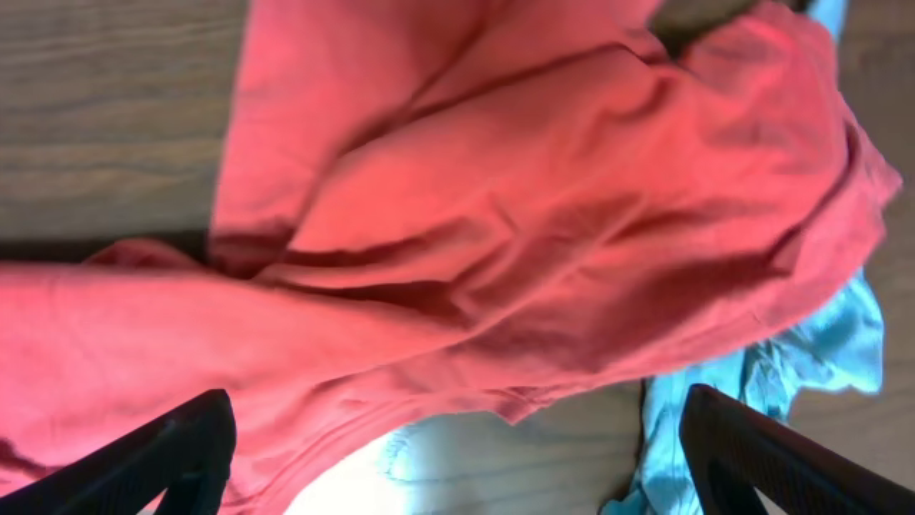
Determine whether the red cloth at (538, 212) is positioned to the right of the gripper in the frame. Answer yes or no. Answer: yes
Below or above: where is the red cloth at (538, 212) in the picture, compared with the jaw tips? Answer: above
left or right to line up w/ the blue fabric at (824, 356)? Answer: right
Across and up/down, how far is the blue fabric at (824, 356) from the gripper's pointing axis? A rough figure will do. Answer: 25 centimeters right, 12 centimeters down
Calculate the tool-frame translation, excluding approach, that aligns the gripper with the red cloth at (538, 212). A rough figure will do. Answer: 5 centimeters right, 3 centimeters down
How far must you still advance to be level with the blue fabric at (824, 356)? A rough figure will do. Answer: 18 centimeters
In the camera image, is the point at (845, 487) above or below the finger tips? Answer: below
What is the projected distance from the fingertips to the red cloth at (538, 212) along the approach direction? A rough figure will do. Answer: 22 centimeters
